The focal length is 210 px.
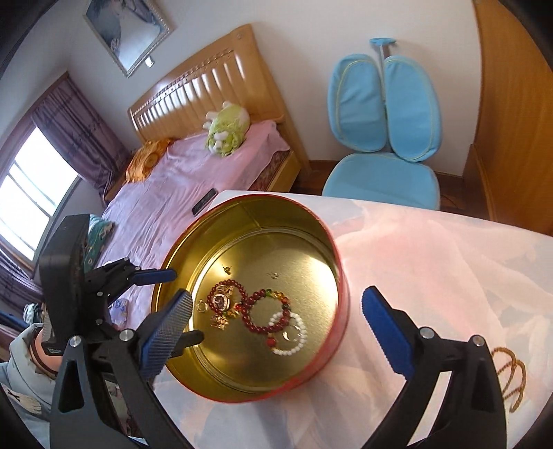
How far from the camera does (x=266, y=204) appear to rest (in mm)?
307

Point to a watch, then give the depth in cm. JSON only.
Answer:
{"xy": [220, 303], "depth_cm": 29.8}

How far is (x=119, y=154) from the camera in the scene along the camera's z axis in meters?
2.36

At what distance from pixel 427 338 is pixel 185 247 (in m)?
0.34

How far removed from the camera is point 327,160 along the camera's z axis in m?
1.38

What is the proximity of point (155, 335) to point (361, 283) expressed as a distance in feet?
0.81

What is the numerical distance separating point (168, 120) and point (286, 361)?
1.90 m

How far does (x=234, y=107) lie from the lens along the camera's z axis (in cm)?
98.9

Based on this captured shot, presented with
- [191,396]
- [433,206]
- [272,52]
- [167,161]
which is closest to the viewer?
[191,396]

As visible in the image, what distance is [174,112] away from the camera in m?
1.35

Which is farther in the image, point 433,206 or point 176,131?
point 176,131

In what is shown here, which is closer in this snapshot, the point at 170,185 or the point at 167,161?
the point at 170,185

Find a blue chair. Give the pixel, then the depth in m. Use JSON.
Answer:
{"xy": [384, 138], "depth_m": 0.703}

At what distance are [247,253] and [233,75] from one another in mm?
1092

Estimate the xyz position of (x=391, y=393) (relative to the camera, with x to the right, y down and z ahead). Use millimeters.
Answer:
(128, 187, 162)

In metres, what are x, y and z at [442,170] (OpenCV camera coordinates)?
(0.984, -0.362, 0.957)

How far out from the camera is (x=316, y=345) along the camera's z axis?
0.741 ft

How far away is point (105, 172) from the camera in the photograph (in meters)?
2.19

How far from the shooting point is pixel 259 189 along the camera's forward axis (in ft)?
3.49

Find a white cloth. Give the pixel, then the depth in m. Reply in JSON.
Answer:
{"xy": [432, 263], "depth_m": 0.226}

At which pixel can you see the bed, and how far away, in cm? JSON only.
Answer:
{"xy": [180, 173], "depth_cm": 121.0}
